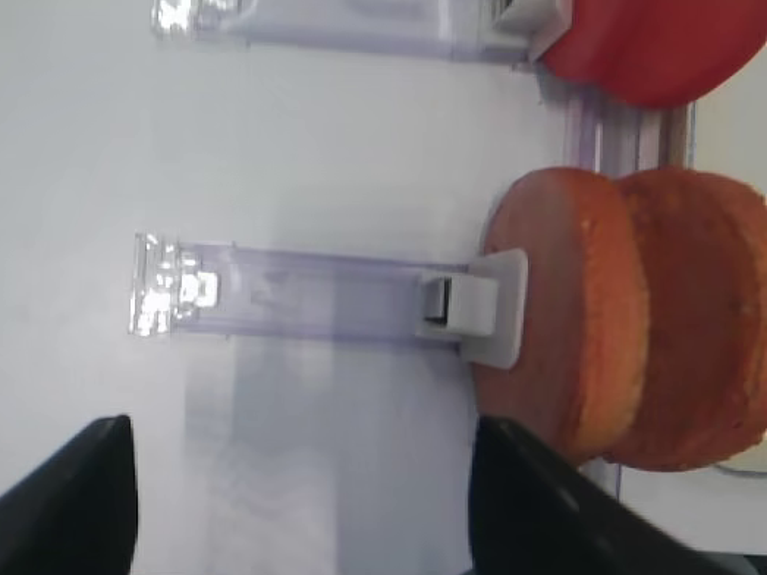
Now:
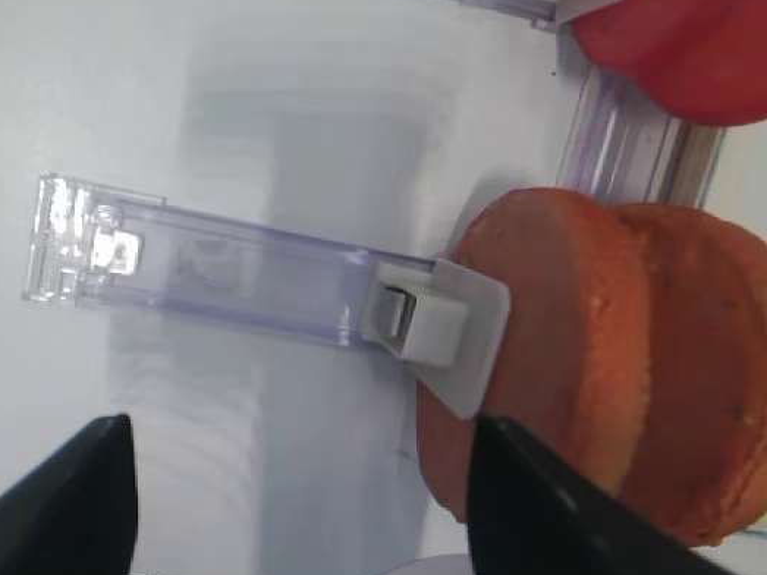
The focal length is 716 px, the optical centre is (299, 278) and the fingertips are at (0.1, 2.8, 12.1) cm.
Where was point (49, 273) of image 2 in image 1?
[146, 312]
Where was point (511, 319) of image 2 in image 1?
[530, 273]
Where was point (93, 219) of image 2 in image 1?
[178, 264]
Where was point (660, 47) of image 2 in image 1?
[606, 49]
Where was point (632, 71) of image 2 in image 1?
[592, 74]
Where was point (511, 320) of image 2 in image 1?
[531, 275]
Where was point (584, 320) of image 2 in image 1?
[579, 242]
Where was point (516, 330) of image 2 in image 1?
[536, 280]
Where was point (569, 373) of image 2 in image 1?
[577, 286]
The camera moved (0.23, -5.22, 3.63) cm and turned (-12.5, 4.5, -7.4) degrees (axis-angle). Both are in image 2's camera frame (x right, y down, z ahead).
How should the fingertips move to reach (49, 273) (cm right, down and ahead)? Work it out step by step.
In image 1: (146, 312)
Lens distortion: small
With the camera's turn undone = (146, 312) rotated by (12.5, -4.5, 7.4) degrees = (90, 129)
Parallax in y = 129 - 273 = -144 px
Pixels from centre = 129 - 278 = -149 px
Depth = (focal length × move down - pixels from centre × move ahead) / parallax = (716 × (-5.22) - (-149) × 3.63) / (-144) = (-3737.52 - (-540.87)) / (-144) = -3196.65 / (-144) = 22.2 cm
Right of the camera = (x - centre x) × depth / focal length = (49 - 299) × 22.2 / 716 = -7.8 cm
Down from the camera = (y - centre y) × depth / focal length = (273 - 278) × 22.2 / 716 = -0.2 cm
Offset = (right, down, depth) - fingertips = (-7.8, -0.2, 22.2) - (0.1, 2.8, 12.1) = (-7.9, -3.0, 10.1) cm
Would the fingertips close on that exact spot? no
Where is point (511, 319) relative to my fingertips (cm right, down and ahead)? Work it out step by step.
In image 1: (530, 273)
Lens distortion: small
With the camera's turn undone = (530, 273) rotated by (12.5, -4.5, 7.4) degrees = (482, 143)
Parallax in y = 143 - 319 = -176 px
Pixels from centre = 143 - 278 = -135 px
Depth = (focal length × move down - pixels from centre × move ahead) / parallax = (716 × (-5.22) - (-135) × 3.63) / (-176) = (-3737.52 - (-490.05)) / (-176) = -3247.47 / (-176) = 18.5 cm
Right of the camera = (x - centre x) × depth / focal length = (511 - 299) × 18.5 / 716 = 5.5 cm
Down from the camera = (y - centre y) × depth / focal length = (319 - 278) × 18.5 / 716 = 1.1 cm
Offset = (right, down, depth) - fingertips = (5.5, 1.1, 18.5) - (0.1, 2.8, 12.1) = (5.4, -1.7, 6.4) cm
Would the fingertips close on that exact spot? no
